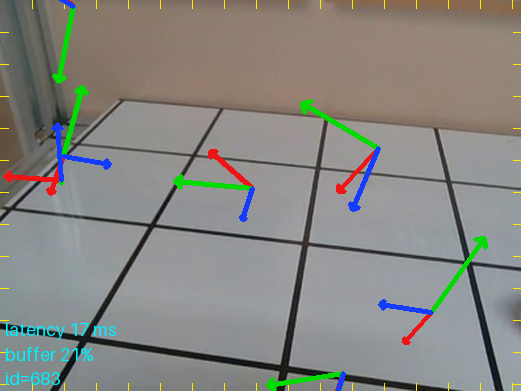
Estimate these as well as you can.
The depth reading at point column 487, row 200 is 14.7 in.
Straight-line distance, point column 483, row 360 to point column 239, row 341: 4.7 in.
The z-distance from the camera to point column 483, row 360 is 9.7 in.
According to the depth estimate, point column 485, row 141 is 17.9 in from the camera.
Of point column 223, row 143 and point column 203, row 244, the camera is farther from point column 223, row 143.
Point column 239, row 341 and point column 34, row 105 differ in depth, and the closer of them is point column 239, row 341.
